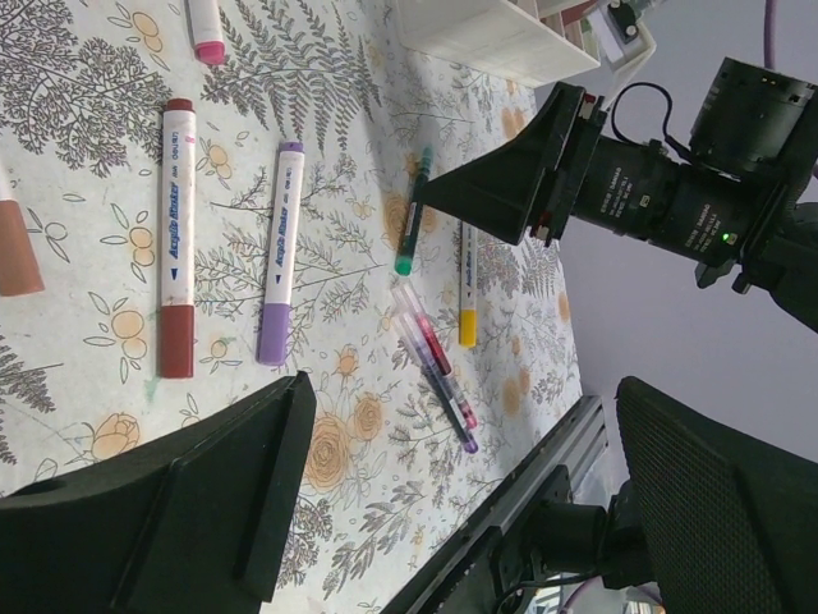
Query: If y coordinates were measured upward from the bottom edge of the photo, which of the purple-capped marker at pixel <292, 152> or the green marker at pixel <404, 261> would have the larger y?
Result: the purple-capped marker
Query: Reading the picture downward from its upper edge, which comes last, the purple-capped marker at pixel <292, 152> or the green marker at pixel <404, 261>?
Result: the green marker
